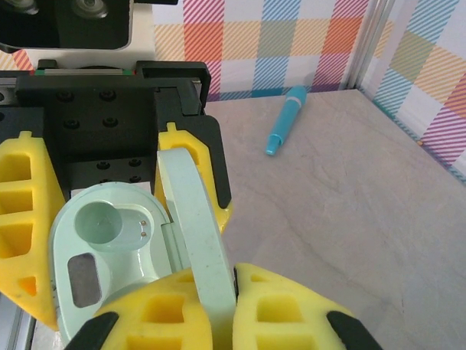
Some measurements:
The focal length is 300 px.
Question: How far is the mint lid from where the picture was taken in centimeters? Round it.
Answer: 7

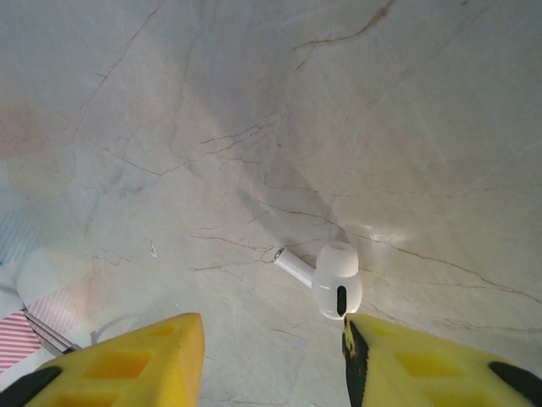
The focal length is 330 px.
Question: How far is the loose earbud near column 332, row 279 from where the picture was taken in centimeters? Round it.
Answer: 10

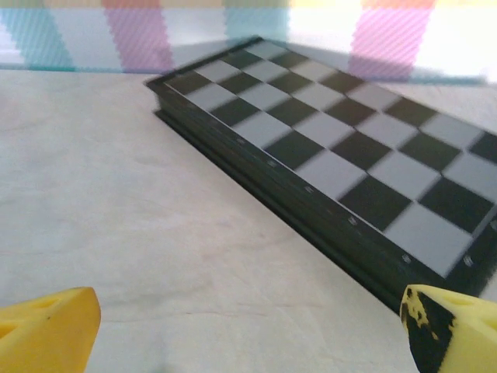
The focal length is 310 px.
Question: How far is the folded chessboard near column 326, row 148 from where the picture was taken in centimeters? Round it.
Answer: 26

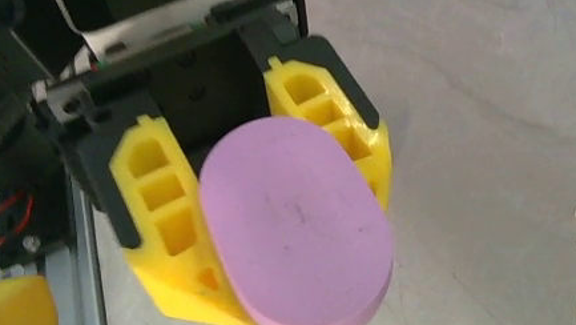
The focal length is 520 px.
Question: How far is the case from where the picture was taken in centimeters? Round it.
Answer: 12

